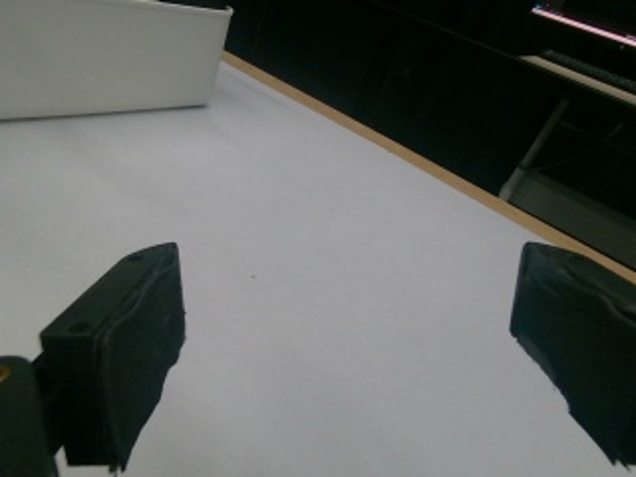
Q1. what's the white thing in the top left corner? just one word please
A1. box

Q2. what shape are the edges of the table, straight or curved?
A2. straight

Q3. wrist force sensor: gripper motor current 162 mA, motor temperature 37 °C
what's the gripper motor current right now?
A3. the gripper motor current is 162 mA.

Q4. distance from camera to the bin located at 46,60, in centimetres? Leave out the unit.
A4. 30.2

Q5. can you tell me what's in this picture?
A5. a mostly empty white tabletop seen between two dark gripper fingers, with part of a white box at the back and a dark area beyond the table edge.

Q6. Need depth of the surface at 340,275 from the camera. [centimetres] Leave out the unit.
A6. 28.6

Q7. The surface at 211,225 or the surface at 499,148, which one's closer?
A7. surface at 211,225

